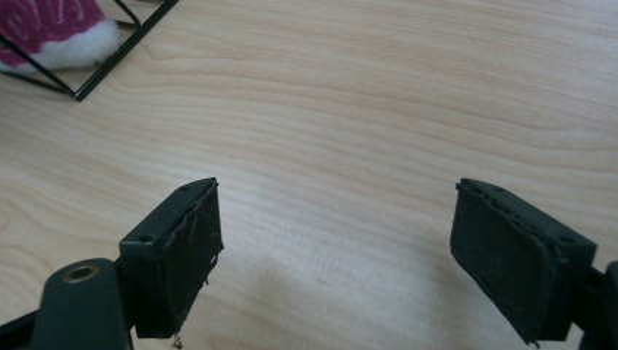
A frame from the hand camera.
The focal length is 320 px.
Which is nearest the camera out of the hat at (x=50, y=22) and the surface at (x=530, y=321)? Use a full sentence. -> Depth-wise, of the hat at (x=50, y=22) and the surface at (x=530, y=321), the nearer is the surface at (x=530, y=321).
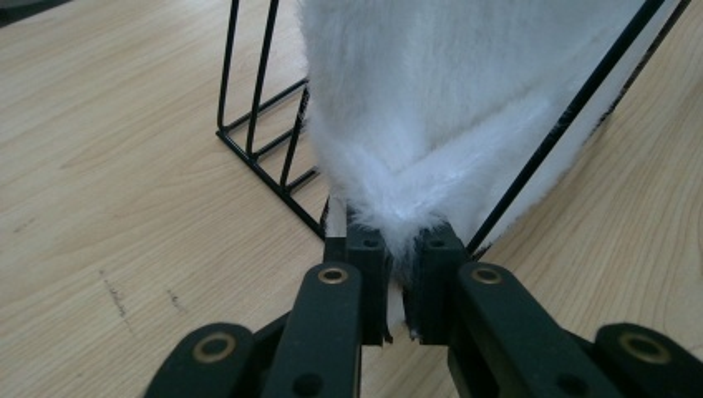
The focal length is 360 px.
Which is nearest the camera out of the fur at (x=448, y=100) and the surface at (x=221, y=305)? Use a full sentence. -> Depth-wise, of the fur at (x=448, y=100) and the surface at (x=221, y=305), the nearer is the fur at (x=448, y=100).
